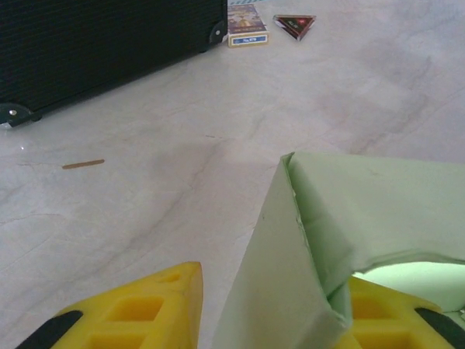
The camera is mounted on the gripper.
Say how far the tool tip is from the card @ (247, 24). Answer in mm. -> My estimate: 422 mm.
I want to know the distance between the gripper fingertips and the black case @ (93, 30). Answer in mm. -> That's about 307 mm.
